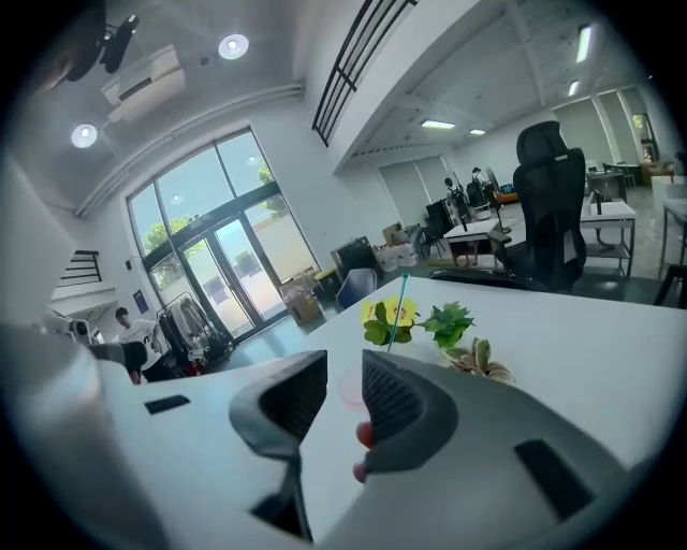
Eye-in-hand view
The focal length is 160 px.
(1) What is the distance between the camera and the spot near [351, 388] (meters)? Leave out the unit.
Solution: 0.30
(2) I need to know which is nearer the camera, the spot near [399, 308] or the spot at [260, 219].
Solution: spot near [399, 308]
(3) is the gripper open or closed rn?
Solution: The gripper is open, with a gap between its two jaws.
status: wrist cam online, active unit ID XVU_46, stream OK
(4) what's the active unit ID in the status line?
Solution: The active unit ID is XVU_46.
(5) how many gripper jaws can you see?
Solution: There are two gripper jaws in view.
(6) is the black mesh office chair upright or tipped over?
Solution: The black mesh office chair is upright.
